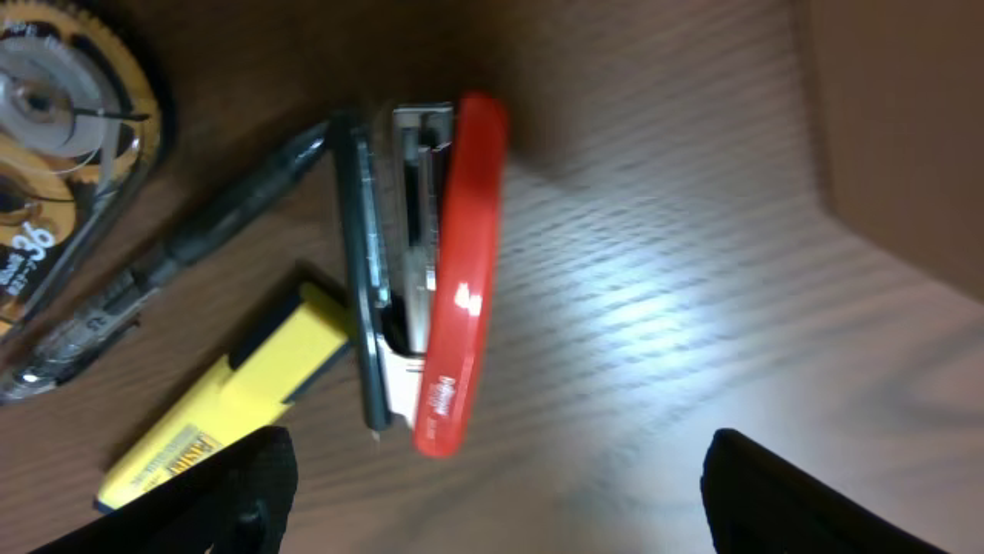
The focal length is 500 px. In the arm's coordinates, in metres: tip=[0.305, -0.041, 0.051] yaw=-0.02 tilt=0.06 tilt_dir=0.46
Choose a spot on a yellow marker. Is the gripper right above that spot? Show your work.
Yellow marker: at (254, 382)
Spot straight below the gripper: (483, 340)
Gap right in the image ≈ -0.066 m
Gap up in the image ≈ -0.018 m
Image right, in the arm's axes = (cos(yaw), sin(yaw)) = (cos(-0.02), sin(-0.02)) = (1.000, -0.020)
Image up, in the arm's axes = (-sin(yaw), cos(yaw)) = (0.020, 1.000)
Move = gap right × image right + gap up × image up = -0.066 × (1.000, -0.020) + (-0.018) × (0.020, 1.000) = (-0.066, -0.017) m
New position = tip + move = (0.305, -0.041) + (-0.066, -0.017) = (0.239, -0.058) m
Length of the move = √((-0.066)² + (-0.017)²) = 0.068 m
Lined up (within 0.02 m)? 0.068 ≥ 0.02, so no
